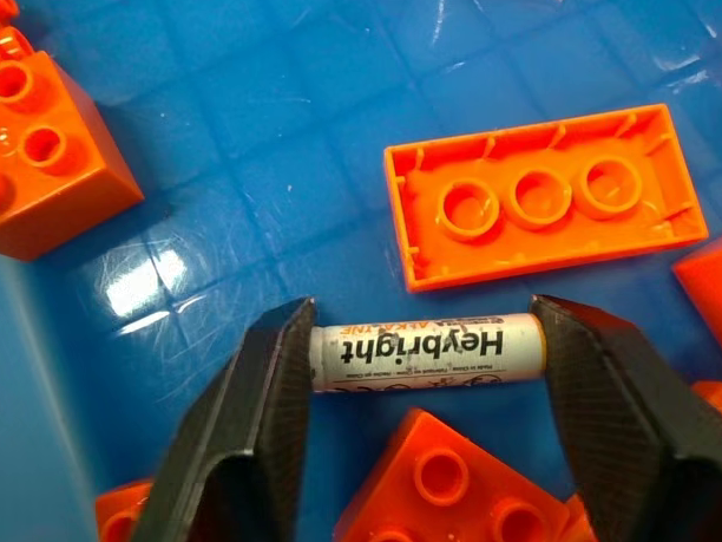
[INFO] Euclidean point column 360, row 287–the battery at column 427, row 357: 0.026 m
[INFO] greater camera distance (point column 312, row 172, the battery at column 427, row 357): point column 312, row 172
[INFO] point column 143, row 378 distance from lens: 0.104 m
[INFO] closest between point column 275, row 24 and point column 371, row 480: point column 371, row 480
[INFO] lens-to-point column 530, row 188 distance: 0.106 m
